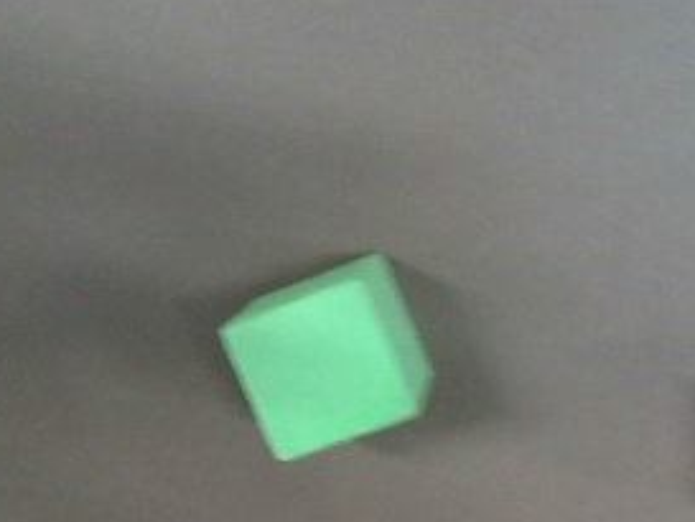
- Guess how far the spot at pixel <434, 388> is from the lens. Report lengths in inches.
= 17.3
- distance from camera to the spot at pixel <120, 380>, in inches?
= 18.4
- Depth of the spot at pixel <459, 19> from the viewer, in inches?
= 16.3
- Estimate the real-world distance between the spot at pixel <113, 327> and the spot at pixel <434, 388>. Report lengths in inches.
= 5.9
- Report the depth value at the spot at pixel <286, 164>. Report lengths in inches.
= 17.2
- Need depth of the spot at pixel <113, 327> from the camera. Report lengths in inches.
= 18.2
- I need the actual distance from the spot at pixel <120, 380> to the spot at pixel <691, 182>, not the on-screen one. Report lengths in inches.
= 10.7
